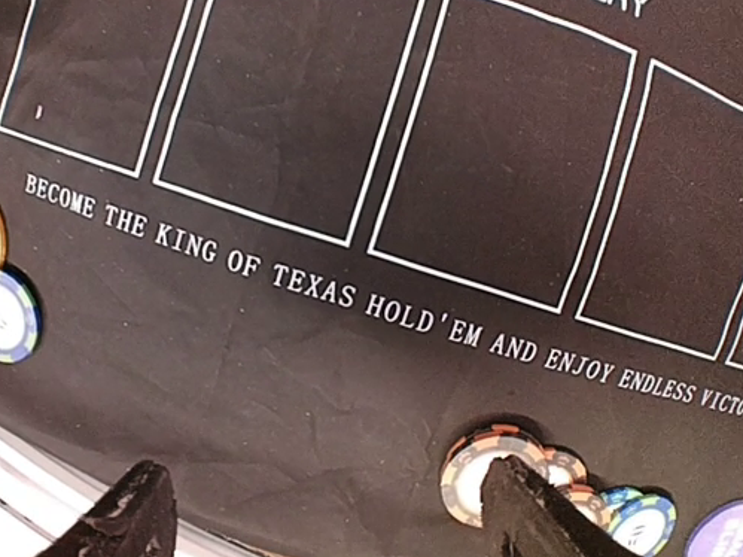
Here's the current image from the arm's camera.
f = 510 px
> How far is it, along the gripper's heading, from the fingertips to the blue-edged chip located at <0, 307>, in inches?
Looks like 3.3 in.
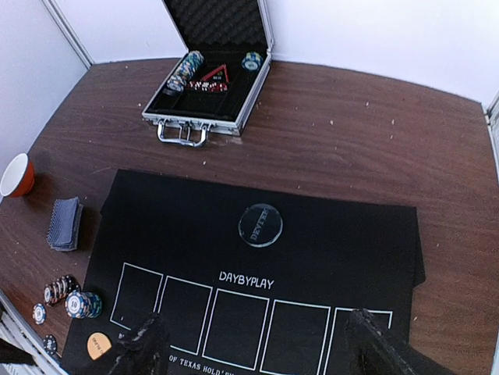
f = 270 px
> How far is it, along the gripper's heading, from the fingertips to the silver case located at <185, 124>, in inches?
Looks like 15.3 in.
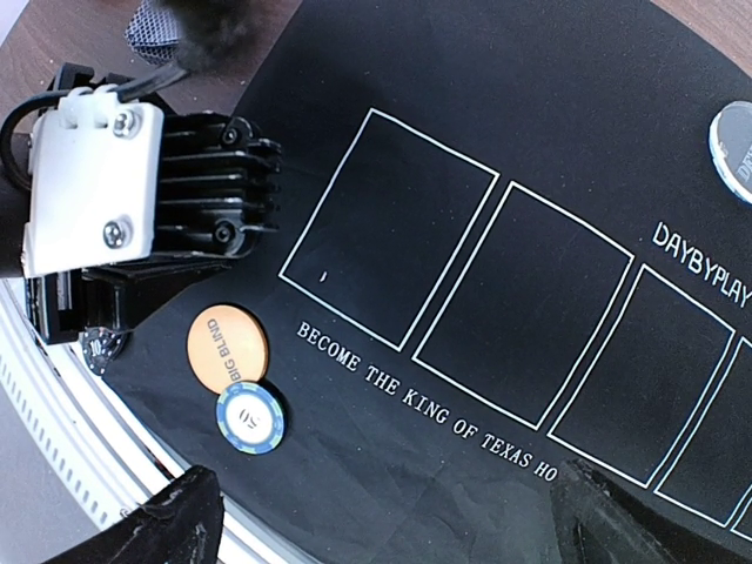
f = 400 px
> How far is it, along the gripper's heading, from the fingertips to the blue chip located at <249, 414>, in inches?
Looks like 3.3 in.
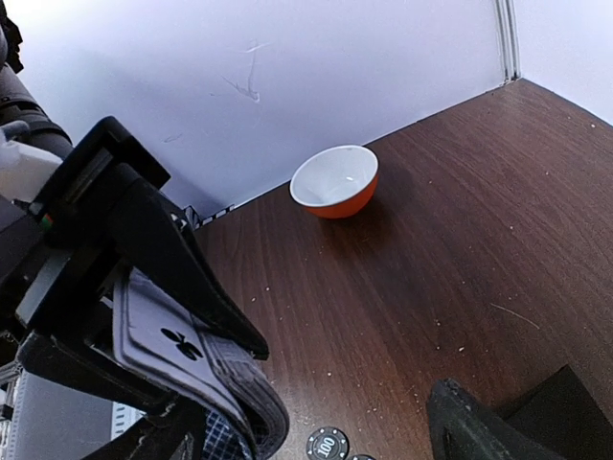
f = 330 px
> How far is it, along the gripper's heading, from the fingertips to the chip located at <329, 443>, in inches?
Looks like 3.4 in.
